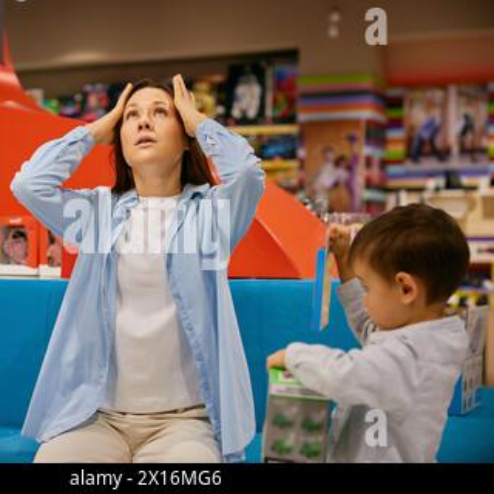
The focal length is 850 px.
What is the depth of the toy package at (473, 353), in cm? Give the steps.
Endpoints: (478, 305), (464, 414)
True size ≈ 29.7 cm
Apparent size = √((478 - 464)² + (414 - 305)²) = 110 px
Distance from the camera = focal length × true size / apparent size = 850 × 29.7 / 110 = 229.5 cm
